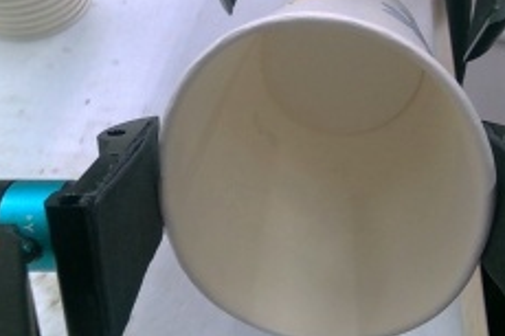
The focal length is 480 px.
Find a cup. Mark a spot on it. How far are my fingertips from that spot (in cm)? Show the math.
Where the fingertips would meet: pixel (308, 176), depth ≈ 11.4 cm
Cup: pixel (328, 161), depth ≈ 15.0 cm
Ahead = object depth - fingertip depth = 15.0 - 11.4 = 3.6 cm
Right of the fingertips ≈ 0.9 cm
Down from the fingertips ≈ -0.2 cm
Total distance = sqrt(ahead^2 + right^2 + down^2) = sqrt(3.6^2 + 0.9^2 + (-0.2)^2) = 3.7 cm
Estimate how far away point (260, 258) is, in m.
0.107
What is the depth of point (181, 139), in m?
0.097
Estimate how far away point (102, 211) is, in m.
0.073
